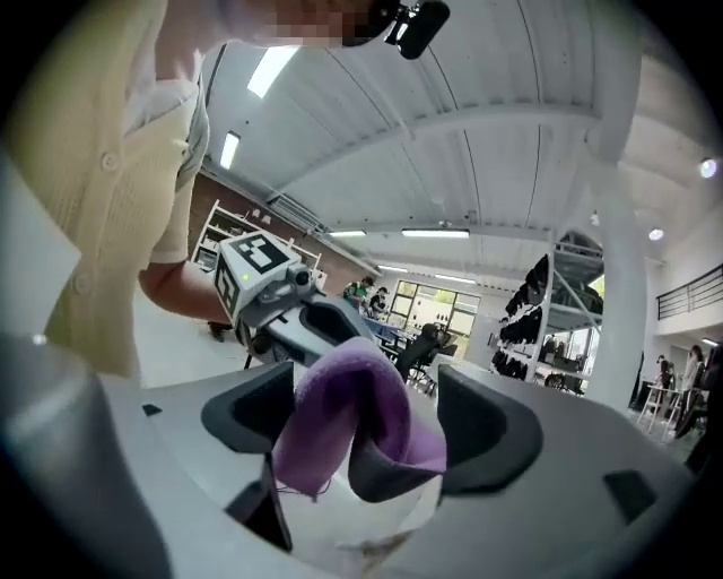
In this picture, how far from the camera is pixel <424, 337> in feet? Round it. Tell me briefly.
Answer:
Close to 7 feet.
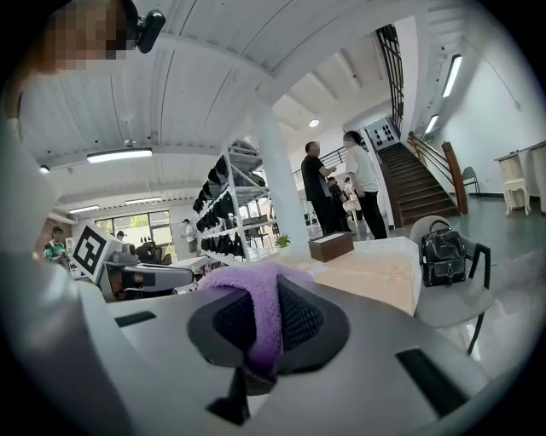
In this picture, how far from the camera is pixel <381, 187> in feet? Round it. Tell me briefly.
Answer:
Close to 7 feet.
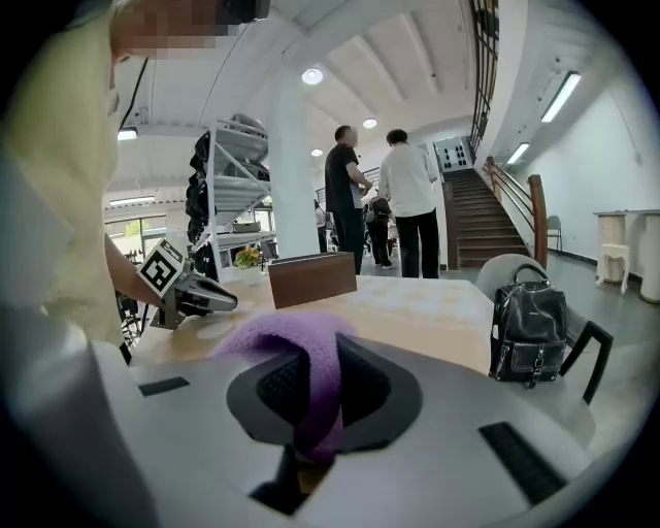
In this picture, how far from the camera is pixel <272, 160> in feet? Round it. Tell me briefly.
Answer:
Close to 3 feet.
